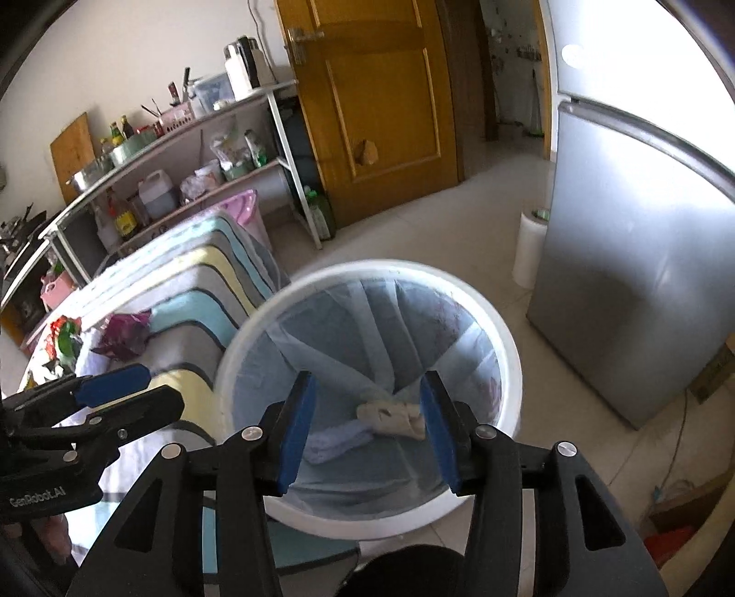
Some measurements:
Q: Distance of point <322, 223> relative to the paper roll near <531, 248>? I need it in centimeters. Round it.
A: 84 cm
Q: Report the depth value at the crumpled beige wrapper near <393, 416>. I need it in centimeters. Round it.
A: 34 cm
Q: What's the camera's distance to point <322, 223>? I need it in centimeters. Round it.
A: 118 cm
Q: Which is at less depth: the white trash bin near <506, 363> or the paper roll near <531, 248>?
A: The white trash bin
